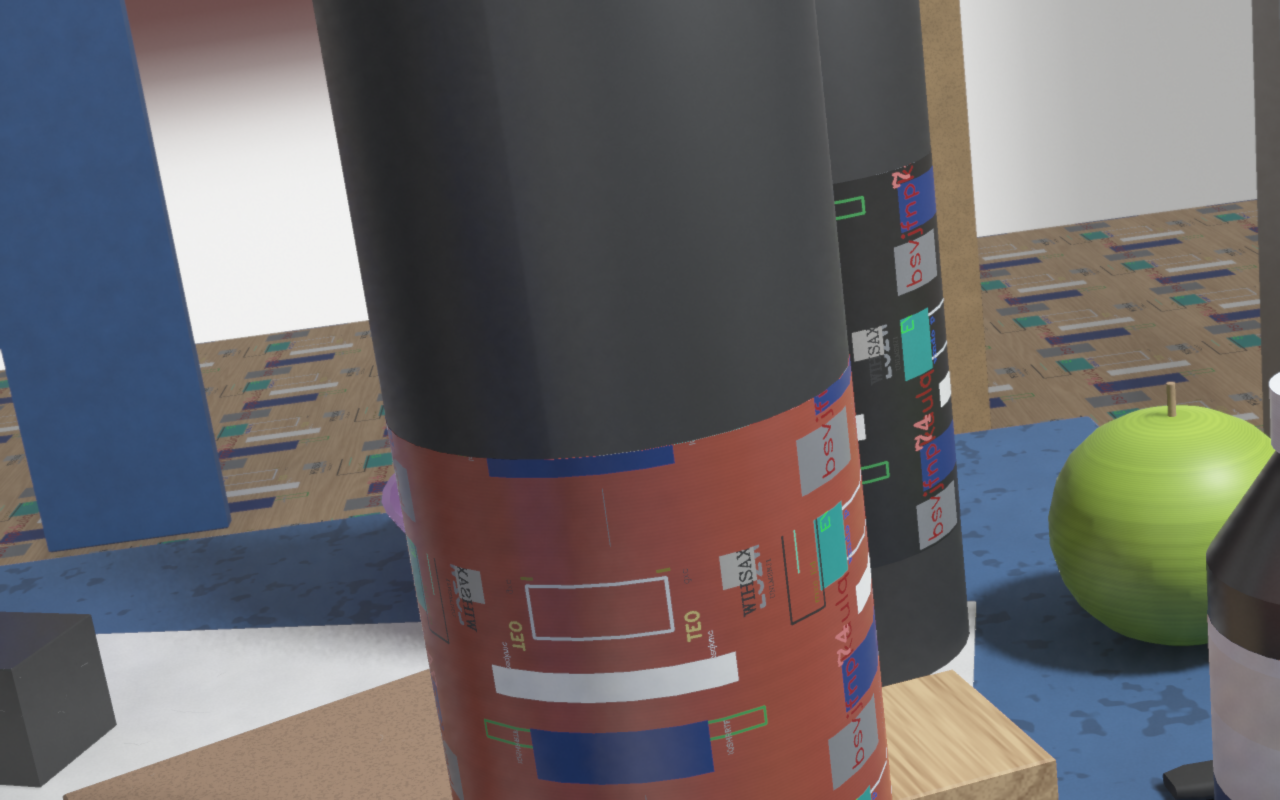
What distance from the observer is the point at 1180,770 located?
474 mm

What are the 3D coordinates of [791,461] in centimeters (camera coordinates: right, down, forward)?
(2.6, 1.1, 31.4)

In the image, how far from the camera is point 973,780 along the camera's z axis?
0.397m

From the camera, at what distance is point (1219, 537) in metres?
0.394

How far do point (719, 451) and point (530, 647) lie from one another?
0.160ft

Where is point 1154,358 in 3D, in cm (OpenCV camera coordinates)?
(107.6, -8.7, 379.1)

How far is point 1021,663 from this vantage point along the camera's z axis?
0.555m

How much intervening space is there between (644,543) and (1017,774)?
13.7cm

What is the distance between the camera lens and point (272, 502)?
362.4cm

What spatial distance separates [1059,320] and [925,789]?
3870 mm

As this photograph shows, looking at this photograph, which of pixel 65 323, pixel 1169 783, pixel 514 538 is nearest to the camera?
pixel 514 538

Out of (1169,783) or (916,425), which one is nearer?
(1169,783)

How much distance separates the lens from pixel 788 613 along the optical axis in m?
0.319

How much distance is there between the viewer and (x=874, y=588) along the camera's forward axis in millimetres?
535

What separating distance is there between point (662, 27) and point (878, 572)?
28.0 cm

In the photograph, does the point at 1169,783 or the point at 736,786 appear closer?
the point at 736,786

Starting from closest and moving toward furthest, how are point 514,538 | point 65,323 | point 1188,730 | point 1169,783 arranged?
point 514,538
point 1169,783
point 1188,730
point 65,323

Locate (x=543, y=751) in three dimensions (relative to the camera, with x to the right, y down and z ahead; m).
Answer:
(-0.017, 0.063, 0.323)

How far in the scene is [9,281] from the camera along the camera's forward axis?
10.978 feet

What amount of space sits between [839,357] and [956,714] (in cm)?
13.4

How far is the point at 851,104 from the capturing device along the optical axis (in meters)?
0.495

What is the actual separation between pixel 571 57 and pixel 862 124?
228mm

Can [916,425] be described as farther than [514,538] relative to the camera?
Yes
